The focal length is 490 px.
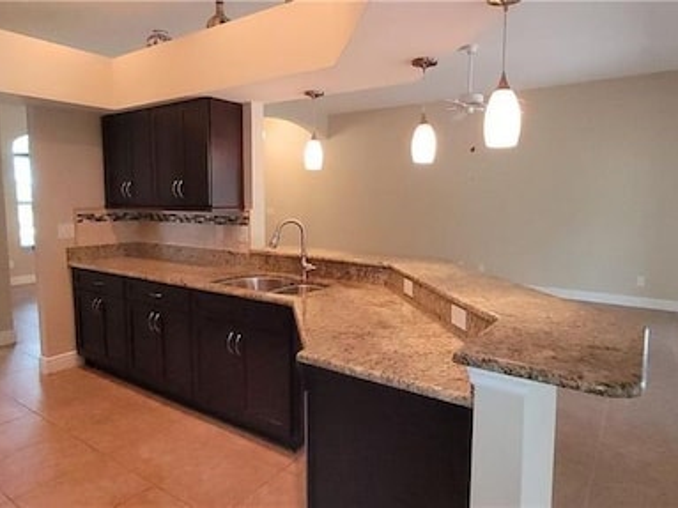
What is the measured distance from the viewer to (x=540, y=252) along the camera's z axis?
667cm

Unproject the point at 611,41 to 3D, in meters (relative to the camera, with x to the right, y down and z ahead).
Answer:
(2.53, -1.97, 4.59)

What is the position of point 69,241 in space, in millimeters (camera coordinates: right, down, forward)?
(-2139, -98, 3933)

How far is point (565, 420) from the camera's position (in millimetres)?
3072

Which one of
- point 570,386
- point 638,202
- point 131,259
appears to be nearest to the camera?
point 570,386

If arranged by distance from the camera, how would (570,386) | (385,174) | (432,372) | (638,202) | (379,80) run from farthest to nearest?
(385,174), (638,202), (379,80), (432,372), (570,386)

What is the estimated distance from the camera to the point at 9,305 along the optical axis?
473 centimetres

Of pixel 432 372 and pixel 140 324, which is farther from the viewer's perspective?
pixel 140 324

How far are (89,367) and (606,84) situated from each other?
6378 millimetres

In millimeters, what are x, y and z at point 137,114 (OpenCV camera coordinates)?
(-1529, -1059, 3747)

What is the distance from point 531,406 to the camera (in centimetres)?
120

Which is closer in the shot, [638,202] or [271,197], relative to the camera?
[638,202]

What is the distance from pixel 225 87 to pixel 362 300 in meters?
1.55

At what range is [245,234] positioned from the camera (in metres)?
3.65

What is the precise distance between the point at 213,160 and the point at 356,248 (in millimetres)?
5070

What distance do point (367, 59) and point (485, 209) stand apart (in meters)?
5.01

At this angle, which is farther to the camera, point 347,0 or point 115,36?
point 115,36

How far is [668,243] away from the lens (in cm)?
585

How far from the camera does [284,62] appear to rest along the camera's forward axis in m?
2.66

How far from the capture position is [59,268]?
3.89 meters

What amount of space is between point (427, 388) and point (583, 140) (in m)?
5.88

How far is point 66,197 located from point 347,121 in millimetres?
5062

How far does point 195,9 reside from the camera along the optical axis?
3.42 metres
